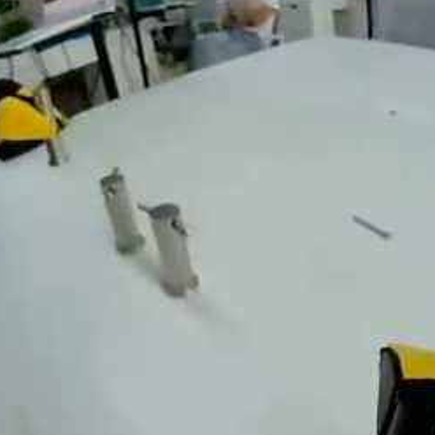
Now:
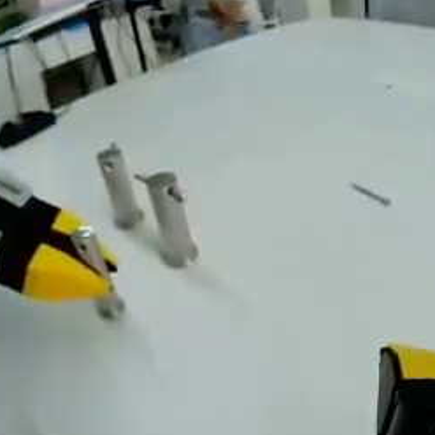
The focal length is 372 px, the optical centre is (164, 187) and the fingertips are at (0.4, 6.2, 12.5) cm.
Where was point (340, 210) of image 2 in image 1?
[340, 241]
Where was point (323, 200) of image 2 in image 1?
[323, 231]
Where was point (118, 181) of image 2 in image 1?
[120, 207]
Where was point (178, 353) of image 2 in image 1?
[176, 379]
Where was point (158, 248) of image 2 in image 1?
[159, 276]
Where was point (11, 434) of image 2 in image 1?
out of view
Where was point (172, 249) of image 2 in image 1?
[173, 279]
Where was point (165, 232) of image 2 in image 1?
[167, 262]
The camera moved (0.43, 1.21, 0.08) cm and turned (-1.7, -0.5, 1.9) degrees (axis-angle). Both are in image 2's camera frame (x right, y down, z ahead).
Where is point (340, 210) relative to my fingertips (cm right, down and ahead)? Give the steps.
In image 1: (340, 241)
Lens distortion: too large to triangulate
Estimated depth ≈ 26.3 cm
Right of the camera ≈ 13.5 cm
Down from the camera ≈ 1.8 cm
From the fingertips = (right, down, depth) - fingertips = (13.5, 1.8, 26.3) - (0.4, 6.2, 12.5) = (13.1, -4.4, 13.8) cm
Would closing now pinch that exact spot? no
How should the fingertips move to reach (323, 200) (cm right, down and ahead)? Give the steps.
In image 1: (323, 231)
Lens distortion: too large to triangulate
Estimated depth ≈ 27.6 cm
Right of the camera ≈ 12.6 cm
Down from the camera ≈ 1.1 cm
From the fingertips = (right, down, depth) - fingertips = (12.6, 1.1, 27.6) - (0.4, 6.2, 12.5) = (12.2, -5.1, 15.1) cm
Would closing now pinch that exact spot? no
